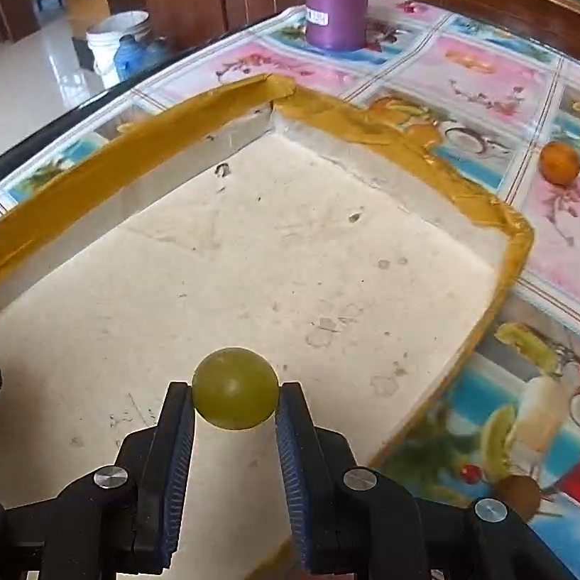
### How broad is the green grape? Measure in millimetres. Tell me briefly.
Somewhere near 23 millimetres.

### Tell me the distance from the viewpoint to the green grape. Measure in millimetres. Tell me briefly.
Maybe 112 millimetres.

